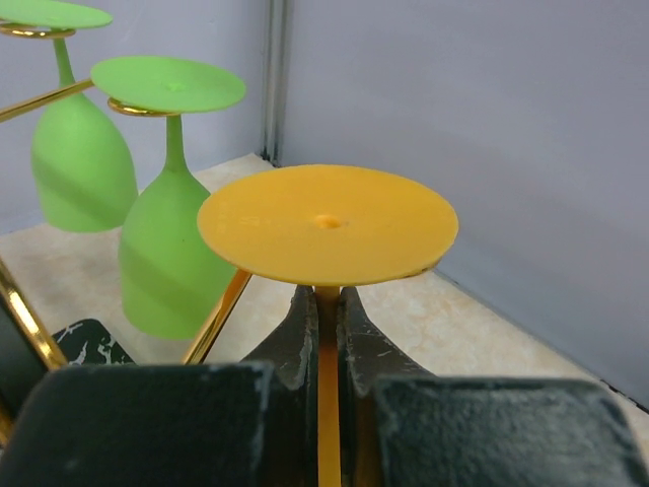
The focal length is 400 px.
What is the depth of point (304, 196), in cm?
12.6
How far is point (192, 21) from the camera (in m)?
0.55
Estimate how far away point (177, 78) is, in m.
0.22
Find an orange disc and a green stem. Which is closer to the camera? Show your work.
Orange disc: at (309, 225), depth ≈ 11.0 cm
Green stem: at (174, 162), depth ≈ 24.3 cm
Comparison: 11.0 < 24.3
Closer to the camera: orange disc
